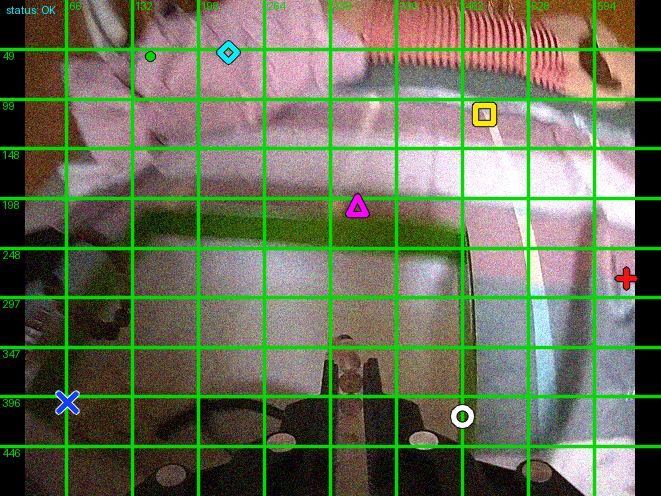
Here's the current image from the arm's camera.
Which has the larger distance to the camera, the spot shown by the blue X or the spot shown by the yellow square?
The spot shown by the yellow square is the farther one.
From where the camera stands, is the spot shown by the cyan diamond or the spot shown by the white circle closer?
Should be the spot shown by the white circle.
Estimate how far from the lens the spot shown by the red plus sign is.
The depth is 27.1 cm.
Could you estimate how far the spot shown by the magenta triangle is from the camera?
Close to 40.2 cm.
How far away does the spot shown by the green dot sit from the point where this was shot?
Maybe 53.7 cm.
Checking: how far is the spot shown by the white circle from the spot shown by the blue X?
Just about 24.8 cm.
